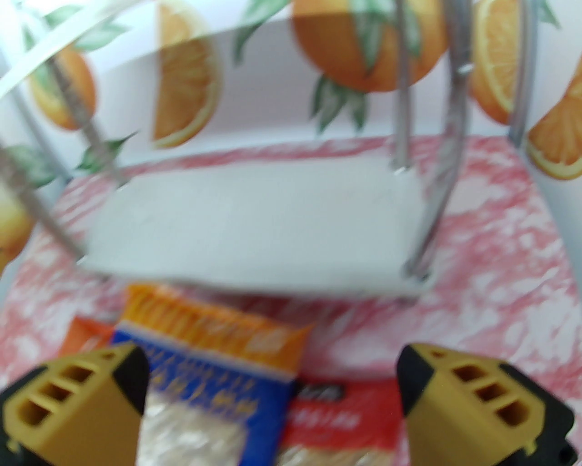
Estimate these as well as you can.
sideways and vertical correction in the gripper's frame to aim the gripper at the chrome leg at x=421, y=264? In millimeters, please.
right: 134 and down: 67
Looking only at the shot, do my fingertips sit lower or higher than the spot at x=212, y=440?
higher
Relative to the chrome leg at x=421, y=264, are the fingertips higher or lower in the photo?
lower
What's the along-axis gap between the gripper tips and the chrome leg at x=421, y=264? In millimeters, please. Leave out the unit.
147
